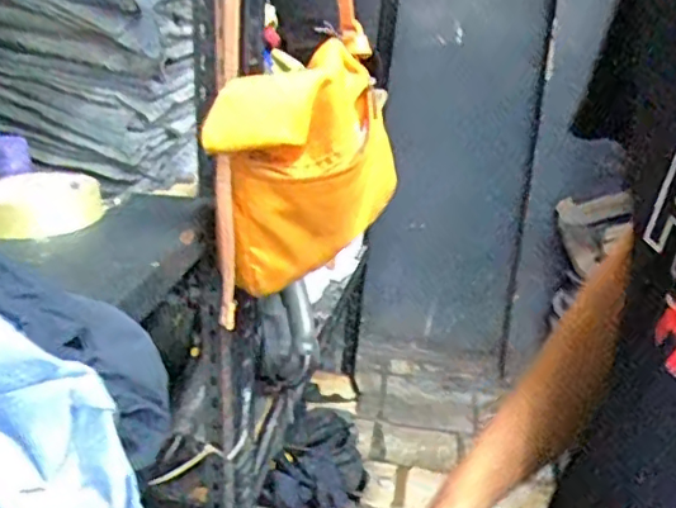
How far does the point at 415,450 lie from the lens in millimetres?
2202

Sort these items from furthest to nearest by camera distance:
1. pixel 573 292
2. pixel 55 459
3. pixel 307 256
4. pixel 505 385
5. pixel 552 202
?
pixel 505 385 → pixel 552 202 → pixel 573 292 → pixel 307 256 → pixel 55 459

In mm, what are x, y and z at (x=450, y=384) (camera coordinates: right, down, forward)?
(407, 471, 2615)

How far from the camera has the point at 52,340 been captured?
31.4 cm

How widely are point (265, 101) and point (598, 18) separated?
1963 millimetres

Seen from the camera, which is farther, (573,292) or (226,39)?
(573,292)

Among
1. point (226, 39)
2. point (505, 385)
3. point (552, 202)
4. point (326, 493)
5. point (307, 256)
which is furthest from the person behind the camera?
point (505, 385)

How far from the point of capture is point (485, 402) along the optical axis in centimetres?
258.1

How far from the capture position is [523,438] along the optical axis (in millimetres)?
540

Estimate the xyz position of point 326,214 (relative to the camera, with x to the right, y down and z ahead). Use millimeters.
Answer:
(-9, -32, 582)

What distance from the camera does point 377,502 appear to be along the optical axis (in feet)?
6.46

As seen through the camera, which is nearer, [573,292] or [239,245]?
[239,245]

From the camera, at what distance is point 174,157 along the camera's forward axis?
0.71 m

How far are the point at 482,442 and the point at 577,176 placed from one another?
1.87 m

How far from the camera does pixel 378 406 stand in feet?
8.21

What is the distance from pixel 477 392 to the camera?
8.571 ft

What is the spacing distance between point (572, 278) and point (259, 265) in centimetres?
175.3

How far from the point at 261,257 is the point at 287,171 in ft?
0.24

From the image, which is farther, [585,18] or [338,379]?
[585,18]

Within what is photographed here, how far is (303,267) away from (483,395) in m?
2.13

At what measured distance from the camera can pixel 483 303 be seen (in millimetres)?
2796

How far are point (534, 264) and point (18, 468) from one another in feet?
7.43

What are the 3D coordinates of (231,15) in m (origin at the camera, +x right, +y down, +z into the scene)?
(-0.078, -0.174, 0.527)
